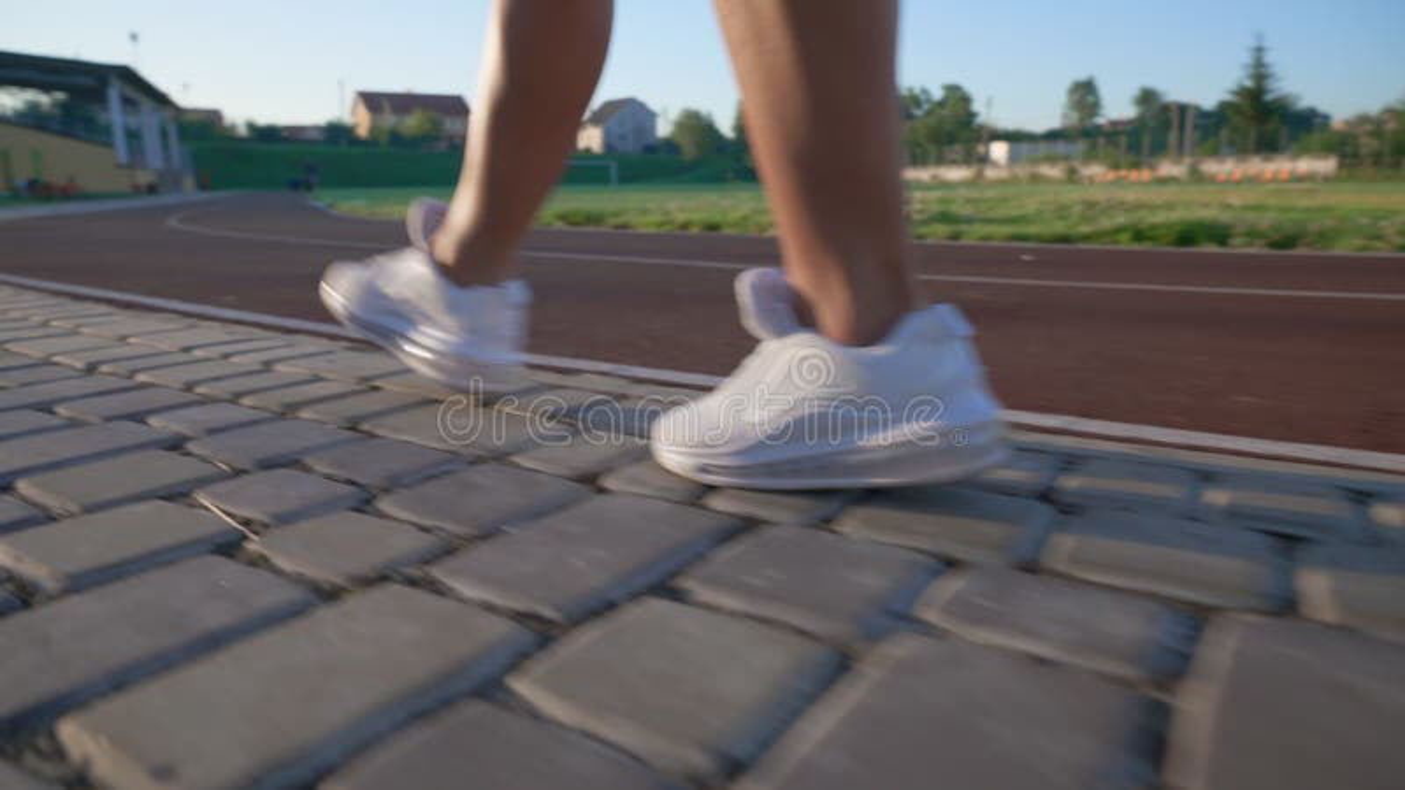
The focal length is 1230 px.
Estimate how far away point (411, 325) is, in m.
1.172
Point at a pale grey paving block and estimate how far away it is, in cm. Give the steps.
Pixel: (677, 683)
Edge pixels: (508, 680), (821, 687)
Apparent size = sqrt((821 - 508)^2 + (687 - 680)^2) = 313 px
Actual size ≈ 16.4 cm
Distance = focal length * actual size / apparent size = 1230 * 16.4 / 313 = 64.4 cm
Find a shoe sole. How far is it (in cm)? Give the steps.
Pixel: (857, 466)
Edge pixels: (661, 466), (1008, 455)
Apparent size = sqrt((1008 - 661)^2 + (466 - 455)^2) = 347 px
Actual size ≈ 25.3 cm
Distance = focal length * actual size / apparent size = 1230 * 25.3 / 347 = 89.7 cm
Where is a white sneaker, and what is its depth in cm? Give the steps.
Pixel: (836, 404)
Edge pixels: (654, 425), (991, 397)
Apparent size = sqrt((991 - 654)^2 + (425 - 397)^2) = 338 px
Actual size ≈ 24.6 cm
Distance = focal length * actual size / apparent size = 1230 * 24.6 / 338 = 89.5 cm
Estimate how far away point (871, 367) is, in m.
0.883
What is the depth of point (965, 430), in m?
0.877
